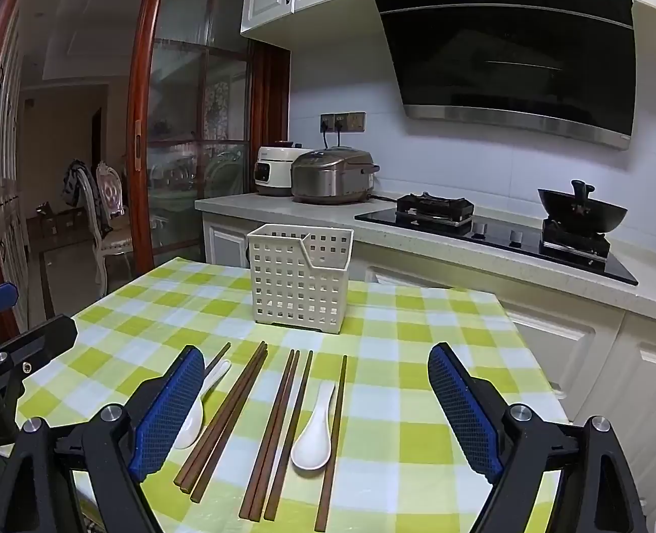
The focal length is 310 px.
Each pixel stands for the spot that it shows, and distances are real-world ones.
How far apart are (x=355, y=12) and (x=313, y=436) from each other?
4.553 ft

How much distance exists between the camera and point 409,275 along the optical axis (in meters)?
0.767

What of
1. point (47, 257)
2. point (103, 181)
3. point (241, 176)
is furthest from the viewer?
point (47, 257)

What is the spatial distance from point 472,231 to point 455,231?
0.054 meters

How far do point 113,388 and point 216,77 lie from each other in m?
1.540

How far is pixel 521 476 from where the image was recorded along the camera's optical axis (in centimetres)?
5.1

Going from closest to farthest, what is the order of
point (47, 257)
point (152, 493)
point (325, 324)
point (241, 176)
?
point (152, 493) < point (325, 324) < point (241, 176) < point (47, 257)

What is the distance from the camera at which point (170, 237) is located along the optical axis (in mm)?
1364

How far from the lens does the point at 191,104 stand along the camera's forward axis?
1255 millimetres

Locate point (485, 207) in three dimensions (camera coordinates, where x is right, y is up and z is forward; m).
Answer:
(0.629, 0.232, 1.116)

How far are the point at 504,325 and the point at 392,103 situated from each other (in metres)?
1.100

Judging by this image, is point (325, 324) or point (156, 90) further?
point (156, 90)

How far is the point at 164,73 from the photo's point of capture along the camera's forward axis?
1072 mm

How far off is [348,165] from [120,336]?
947 mm

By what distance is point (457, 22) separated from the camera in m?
0.724

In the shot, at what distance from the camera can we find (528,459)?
55 mm

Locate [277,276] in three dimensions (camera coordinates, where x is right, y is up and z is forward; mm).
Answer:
(-75, -14, 462)

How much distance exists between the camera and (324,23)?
3.572 feet

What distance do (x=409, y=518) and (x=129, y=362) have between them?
39.5 centimetres

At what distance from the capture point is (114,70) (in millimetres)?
3239

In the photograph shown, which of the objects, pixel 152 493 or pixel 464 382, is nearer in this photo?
pixel 464 382

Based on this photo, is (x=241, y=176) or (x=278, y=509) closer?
(x=278, y=509)

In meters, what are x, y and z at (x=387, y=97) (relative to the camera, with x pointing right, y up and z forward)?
(0.273, 0.755, 1.233)
